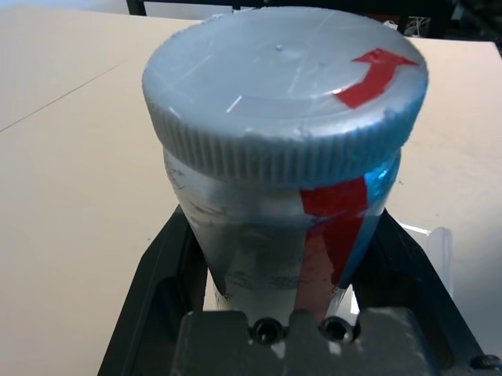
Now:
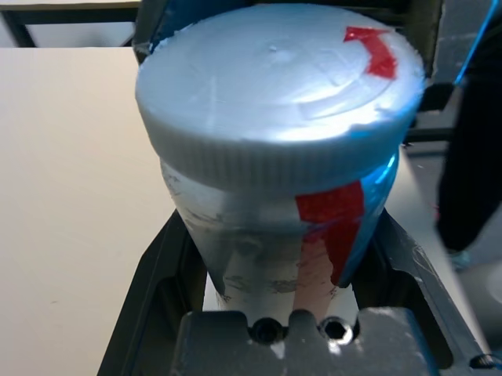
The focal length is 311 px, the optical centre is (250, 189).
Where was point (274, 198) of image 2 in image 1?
moved
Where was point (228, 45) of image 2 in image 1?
moved
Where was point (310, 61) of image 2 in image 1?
moved
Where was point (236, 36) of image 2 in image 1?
moved
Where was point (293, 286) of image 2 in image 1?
on the gripper
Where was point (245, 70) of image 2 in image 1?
moved
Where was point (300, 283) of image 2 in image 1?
on the gripper
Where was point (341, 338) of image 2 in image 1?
on the gripper
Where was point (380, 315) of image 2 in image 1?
on the gripper
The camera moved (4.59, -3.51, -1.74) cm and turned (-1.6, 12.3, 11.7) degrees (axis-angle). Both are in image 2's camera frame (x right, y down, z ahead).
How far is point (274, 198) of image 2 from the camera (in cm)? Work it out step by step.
Same point in image 1: it moved, so can't triangulate
Depth by eye: about 5.8 cm
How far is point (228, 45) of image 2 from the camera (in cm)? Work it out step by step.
Same point in image 1: it moved, so can't triangulate
Depth by eye: about 6.9 cm
